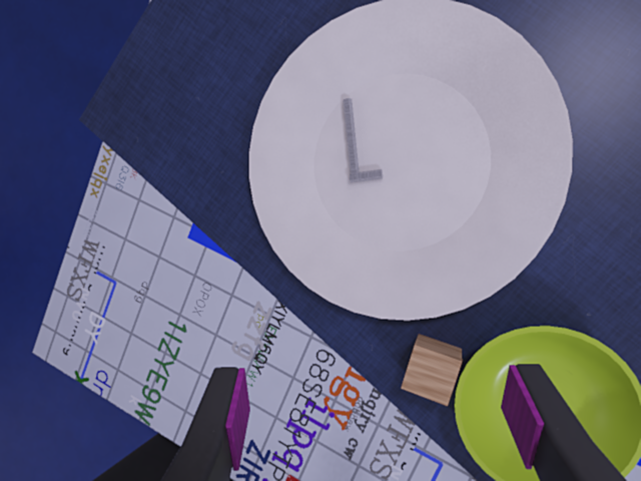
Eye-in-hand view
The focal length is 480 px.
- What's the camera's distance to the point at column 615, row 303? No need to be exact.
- Roughly 28 cm.
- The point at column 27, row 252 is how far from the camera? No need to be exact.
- Roughly 149 cm.
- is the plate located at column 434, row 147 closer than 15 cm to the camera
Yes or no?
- No.
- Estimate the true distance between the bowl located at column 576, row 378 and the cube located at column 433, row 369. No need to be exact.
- Roughly 8 cm.
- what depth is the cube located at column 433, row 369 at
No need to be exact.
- Roughly 28 cm.
